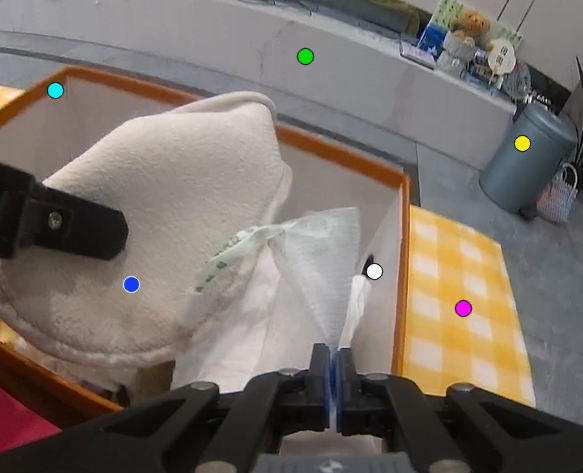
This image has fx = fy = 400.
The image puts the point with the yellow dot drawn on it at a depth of 127 cm.
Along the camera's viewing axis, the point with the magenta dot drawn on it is 36 cm out.
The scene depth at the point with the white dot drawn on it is 26 cm.
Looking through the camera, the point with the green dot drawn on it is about 146 cm away.
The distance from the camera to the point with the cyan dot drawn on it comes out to 27 cm.
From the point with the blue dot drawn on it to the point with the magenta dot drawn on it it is 31 cm.
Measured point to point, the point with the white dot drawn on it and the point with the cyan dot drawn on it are 29 cm apart.
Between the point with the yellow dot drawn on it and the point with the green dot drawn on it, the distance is 89 cm.
